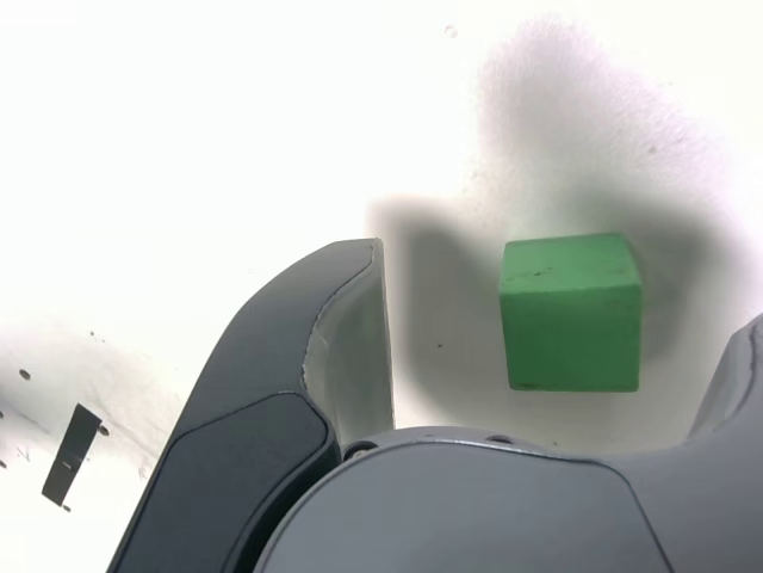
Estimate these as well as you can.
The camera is 171 millimetres above the table.
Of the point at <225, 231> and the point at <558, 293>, the point at <225, 231> is lower.
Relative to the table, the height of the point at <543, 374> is 37 millimetres.
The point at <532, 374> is 37 millimetres above the table.
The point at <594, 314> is 36 millimetres above the table.
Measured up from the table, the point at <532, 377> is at 37 millimetres.
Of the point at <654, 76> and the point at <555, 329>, the point at <654, 76> is lower.
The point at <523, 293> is 36 millimetres above the table.
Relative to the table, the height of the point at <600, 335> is 36 millimetres.
